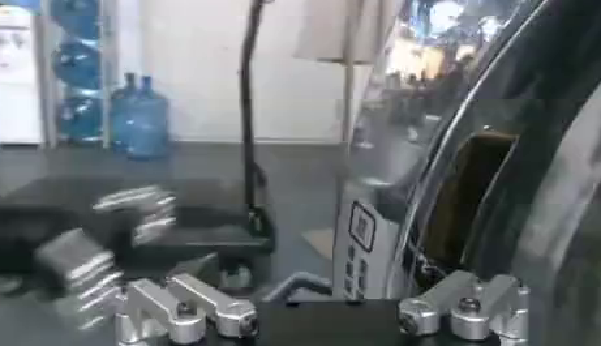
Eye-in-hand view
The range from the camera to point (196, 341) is 13 cm.
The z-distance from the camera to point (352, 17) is 145 cm.
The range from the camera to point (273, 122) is 371 cm.
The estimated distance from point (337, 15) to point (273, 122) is 226 cm.
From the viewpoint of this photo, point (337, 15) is 148 cm away.
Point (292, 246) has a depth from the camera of 163 cm.
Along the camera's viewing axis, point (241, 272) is 121 cm out.
